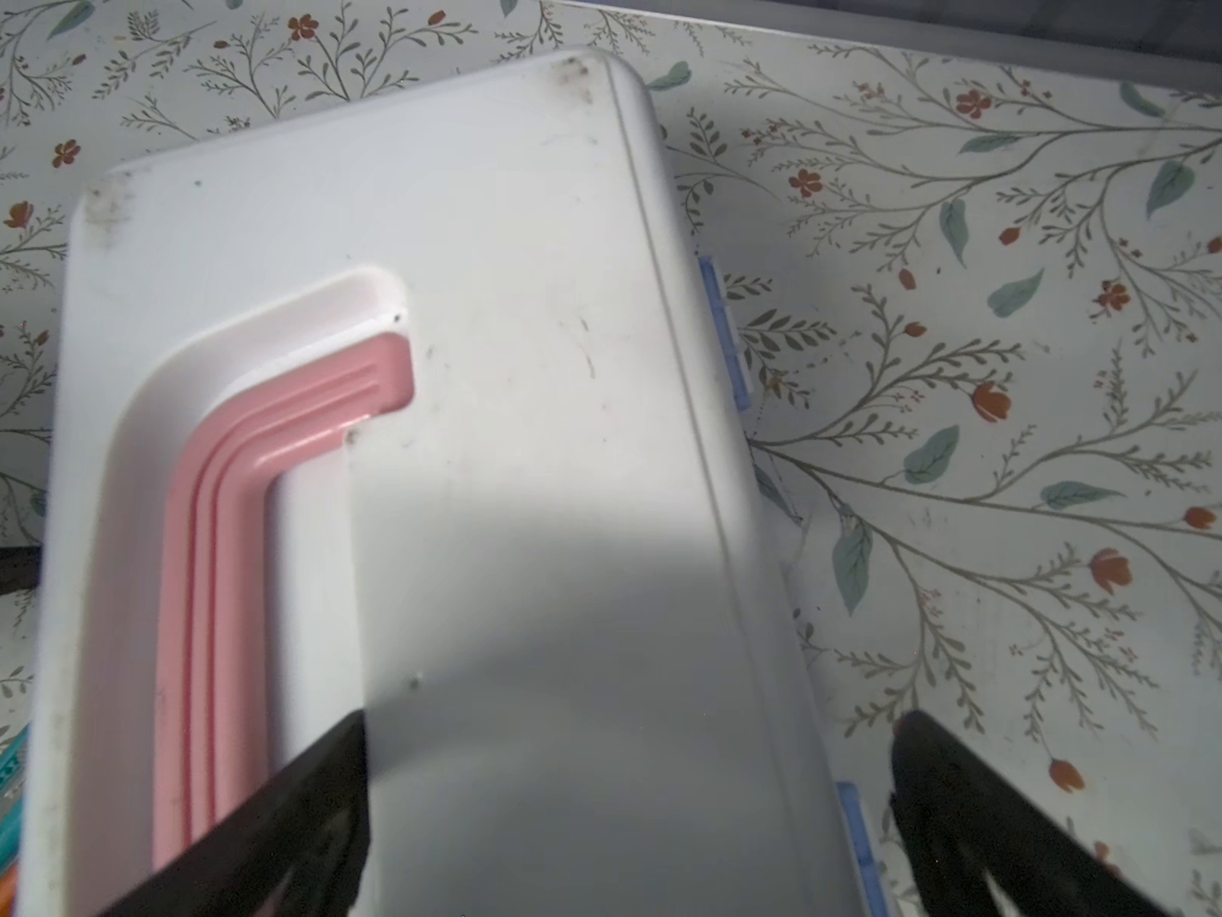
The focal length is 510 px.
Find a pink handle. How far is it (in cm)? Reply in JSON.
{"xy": [203, 555], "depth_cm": 10.1}
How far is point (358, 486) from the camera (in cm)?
9.7
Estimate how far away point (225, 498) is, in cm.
10.4
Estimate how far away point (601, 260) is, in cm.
10.3
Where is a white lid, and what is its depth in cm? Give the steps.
Location: (539, 319)
Opposite edges: (50, 482), (755, 482)
Span in pixels = 755 - 50 = 705 px
Actual span: about 13.8 cm
Distance = focal length * actual span / span in pixels = 510 * 13.8 / 705 = 10.0 cm
